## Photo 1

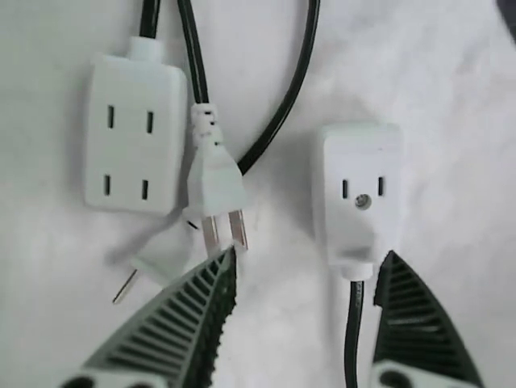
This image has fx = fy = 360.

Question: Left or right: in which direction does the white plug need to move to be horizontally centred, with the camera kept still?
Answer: left

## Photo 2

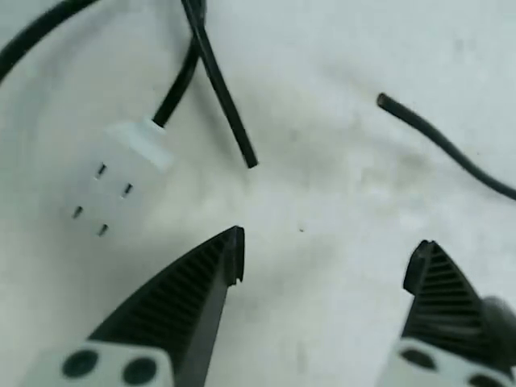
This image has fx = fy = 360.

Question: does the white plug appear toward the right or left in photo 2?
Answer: left

